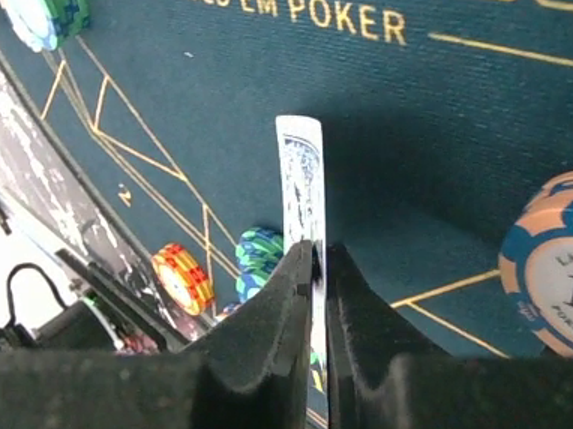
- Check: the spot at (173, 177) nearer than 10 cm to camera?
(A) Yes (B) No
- B
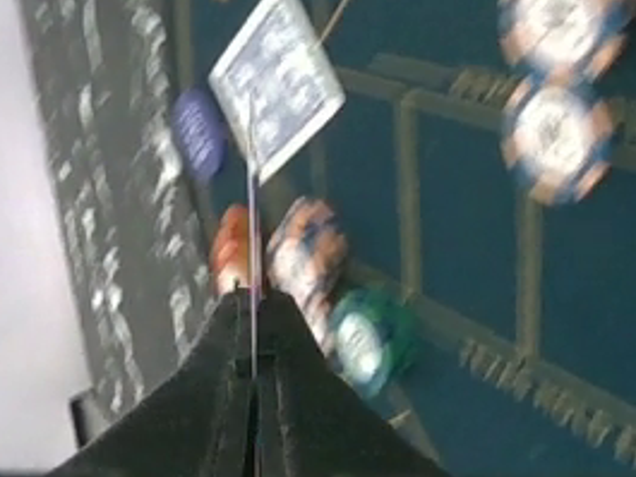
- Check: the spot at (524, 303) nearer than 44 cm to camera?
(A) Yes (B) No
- A
